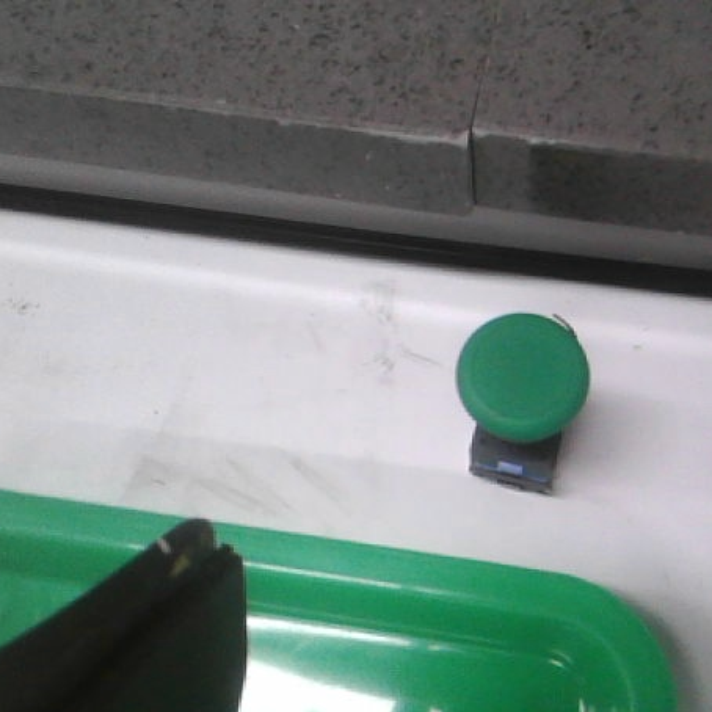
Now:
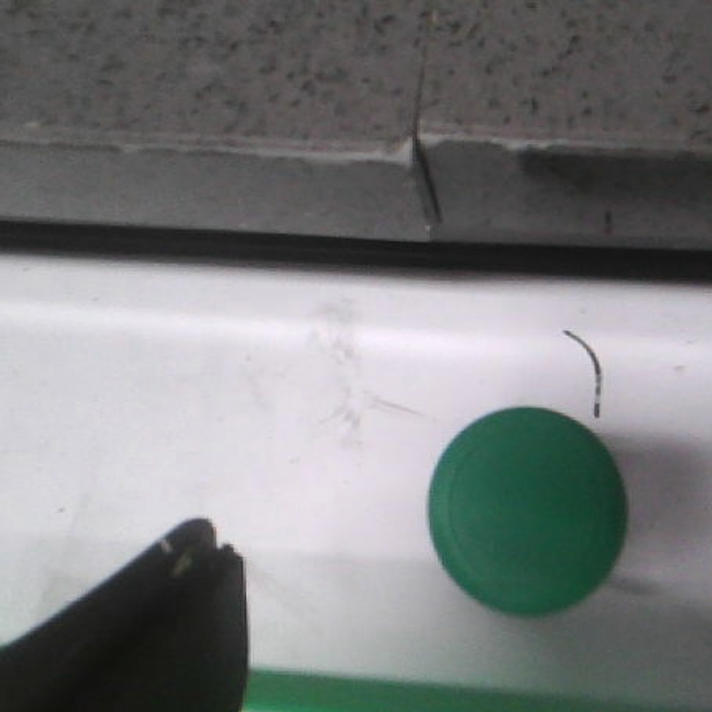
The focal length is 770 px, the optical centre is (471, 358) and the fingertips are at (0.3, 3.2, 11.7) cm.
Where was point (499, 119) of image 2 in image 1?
[525, 124]
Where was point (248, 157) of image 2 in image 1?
[361, 134]
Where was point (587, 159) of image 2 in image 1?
[579, 154]
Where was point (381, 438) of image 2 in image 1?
[409, 379]
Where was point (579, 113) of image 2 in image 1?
[576, 125]
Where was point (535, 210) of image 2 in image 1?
[541, 197]
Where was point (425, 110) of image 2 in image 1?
[478, 114]
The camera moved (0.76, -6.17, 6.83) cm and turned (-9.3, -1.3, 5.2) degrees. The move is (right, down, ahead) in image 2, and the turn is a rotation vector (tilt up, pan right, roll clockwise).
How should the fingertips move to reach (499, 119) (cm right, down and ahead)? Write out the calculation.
Match in image 1: (525, 124)
Lens distortion: small
Corrected for the turn = (525, 124) rotated by (9.3, 1.3, -5.2) degrees = (518, -26)
Disparity in y = -26 - 119 = -145 px
Pixels from centre = -26 - 358 = -384 px
Depth = (focal length * move down - pixels from centre * move ahead) / disparity = (770 * (-6.17) - (-384) * 6.83) / (-145) = (-4750.9 - (-2622.72)) / (-145) = -2128.18 / (-145) = 14.7 cm
Right of the camera = (x - centre x) * depth / focal length = (499 - 471) * 14.7 / 770 = 0.5 cm
Down from the camera = (y - centre y) * depth / focal length = (119 - 358) * 14.7 / 770 = -4.6 cm
Offset = (right, down, depth) - fingertips = (0.5, -4.6, 14.7) - (0.3, 3.2, 11.7) = (0.2, -7.8, 3.0) cm
Would the fingertips close on that exact spot? no
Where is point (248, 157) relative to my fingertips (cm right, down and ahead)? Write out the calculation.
Match in image 1: (361, 134)
Lens distortion: small
Corrected for the turn = (361, 134) rotated by (9.3, 1.3, -5.2) degrees = (346, 3)
Disparity in y = 3 - 157 = -154 px
Pixels from centre = 3 - 358 = -355 px
Depth = (focal length * move down - pixels from centre * move ahead) / disparity = (770 * (-6.17) - (-355) * 6.83) / (-154) = (-4750.9 - (-2424.65)) / (-154) = -2326.25 / (-154) = 15.1 cm
Right of the camera = (x - centre x) * depth / focal length = (248 - 471) * 15.1 / 770 = -4.4 cm
Down from the camera = (y - centre y) * depth / focal length = (157 - 358) * 15.1 / 770 = -3.9 cm
Offset = (right, down, depth) - fingertips = (-4.4, -3.9, 15.1) - (0.3, 3.2, 11.7) = (-4.7, -7.1, 3.4) cm
Would the fingertips close on that exact spot? no
